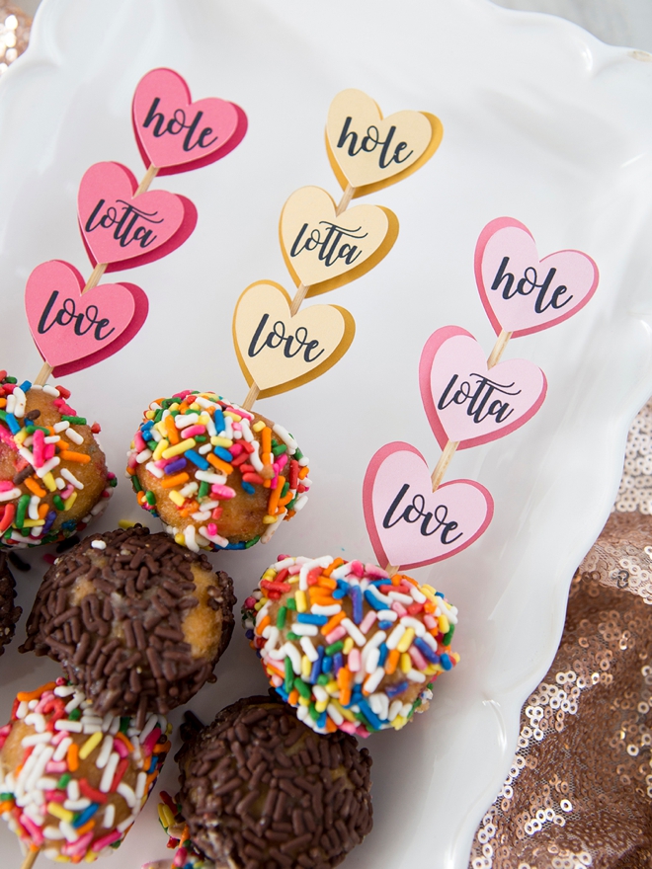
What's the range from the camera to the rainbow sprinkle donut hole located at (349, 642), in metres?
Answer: 0.143 metres
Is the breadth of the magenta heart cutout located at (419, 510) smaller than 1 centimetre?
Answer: No
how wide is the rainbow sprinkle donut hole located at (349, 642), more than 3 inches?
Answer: No
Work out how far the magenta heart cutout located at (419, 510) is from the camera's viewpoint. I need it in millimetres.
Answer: 171 millimetres
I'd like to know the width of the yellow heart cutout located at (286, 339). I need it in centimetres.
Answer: 2.5 centimetres
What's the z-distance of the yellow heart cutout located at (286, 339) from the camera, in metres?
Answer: 0.179 metres
